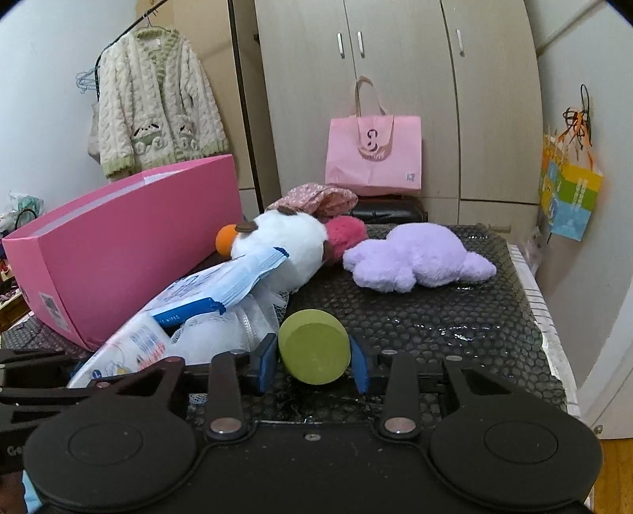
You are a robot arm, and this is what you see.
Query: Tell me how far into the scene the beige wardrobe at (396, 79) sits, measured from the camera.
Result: 826 millimeters
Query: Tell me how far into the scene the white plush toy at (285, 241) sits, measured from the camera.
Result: 220 millimeters
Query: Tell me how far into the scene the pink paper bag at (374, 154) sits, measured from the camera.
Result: 875 millimeters
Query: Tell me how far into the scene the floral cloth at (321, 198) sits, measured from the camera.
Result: 270 millimeters
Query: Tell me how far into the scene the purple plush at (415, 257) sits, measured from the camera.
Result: 213 millimeters
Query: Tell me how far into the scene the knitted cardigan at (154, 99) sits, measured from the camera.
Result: 858 millimeters
